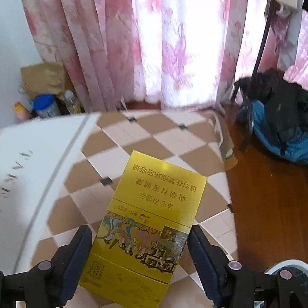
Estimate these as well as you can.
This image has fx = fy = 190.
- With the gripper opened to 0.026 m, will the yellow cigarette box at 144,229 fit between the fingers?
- No
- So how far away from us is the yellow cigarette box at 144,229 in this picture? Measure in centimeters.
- 10.4 cm, roughly.
